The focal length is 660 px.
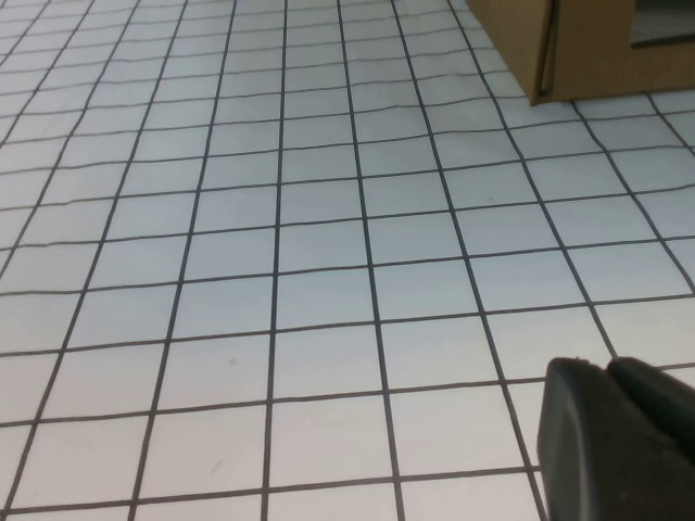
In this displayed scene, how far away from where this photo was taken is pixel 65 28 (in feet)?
1.886

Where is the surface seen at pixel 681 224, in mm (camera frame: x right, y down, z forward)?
(168, -22, 328)

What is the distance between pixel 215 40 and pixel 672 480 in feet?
1.714

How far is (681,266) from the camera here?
30.7 centimetres

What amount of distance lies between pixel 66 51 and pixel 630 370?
0.543 meters

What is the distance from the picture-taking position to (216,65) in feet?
1.640

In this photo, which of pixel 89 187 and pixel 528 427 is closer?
pixel 528 427

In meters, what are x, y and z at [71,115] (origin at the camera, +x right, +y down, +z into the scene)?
(-0.185, -0.106, 0.457)

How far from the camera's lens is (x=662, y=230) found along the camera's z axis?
0.326 metres

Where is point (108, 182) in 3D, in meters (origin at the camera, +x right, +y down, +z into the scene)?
(-0.138, -0.051, 0.392)

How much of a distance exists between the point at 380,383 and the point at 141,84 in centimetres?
32.6

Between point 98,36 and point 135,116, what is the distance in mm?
155

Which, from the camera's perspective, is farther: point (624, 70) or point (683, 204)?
point (624, 70)

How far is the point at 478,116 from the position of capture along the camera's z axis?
418 millimetres

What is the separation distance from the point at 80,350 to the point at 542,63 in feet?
0.986

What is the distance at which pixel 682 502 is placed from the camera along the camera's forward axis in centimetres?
7.2

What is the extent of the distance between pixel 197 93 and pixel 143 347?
238mm

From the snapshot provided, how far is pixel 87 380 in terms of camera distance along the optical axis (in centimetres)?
28.1

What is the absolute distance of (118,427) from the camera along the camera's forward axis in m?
0.262

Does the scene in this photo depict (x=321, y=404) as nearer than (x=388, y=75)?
Yes

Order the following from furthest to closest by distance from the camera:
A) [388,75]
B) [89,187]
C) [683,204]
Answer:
[388,75] > [89,187] > [683,204]

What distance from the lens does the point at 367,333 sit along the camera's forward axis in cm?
28.9

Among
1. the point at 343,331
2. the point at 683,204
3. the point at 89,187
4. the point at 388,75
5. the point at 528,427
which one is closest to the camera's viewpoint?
the point at 528,427
